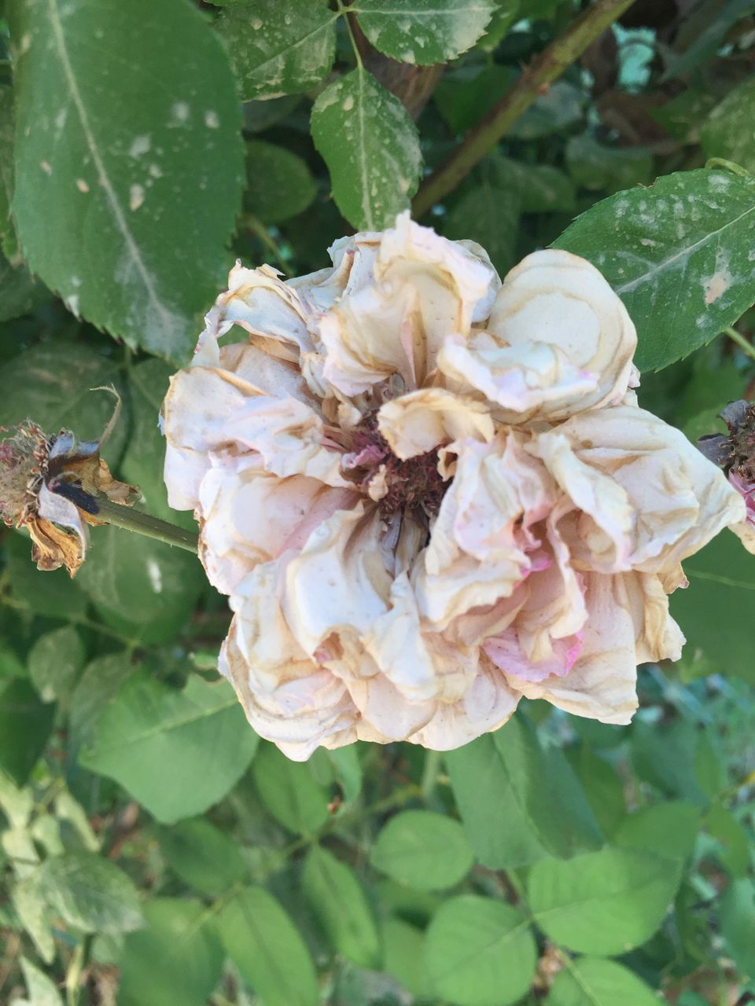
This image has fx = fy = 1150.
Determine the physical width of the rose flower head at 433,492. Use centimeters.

Roughly 7.8 cm.

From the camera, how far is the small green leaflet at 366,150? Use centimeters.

Roughly 19.8 cm.

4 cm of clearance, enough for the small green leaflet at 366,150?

Yes.

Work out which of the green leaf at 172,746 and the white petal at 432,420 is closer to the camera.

The white petal.

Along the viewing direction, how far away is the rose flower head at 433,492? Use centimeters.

Roughly 16.9 cm.

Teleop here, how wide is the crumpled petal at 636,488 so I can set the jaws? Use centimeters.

Roughly 2.6 cm.

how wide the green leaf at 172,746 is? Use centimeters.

Roughly 3.1 cm.

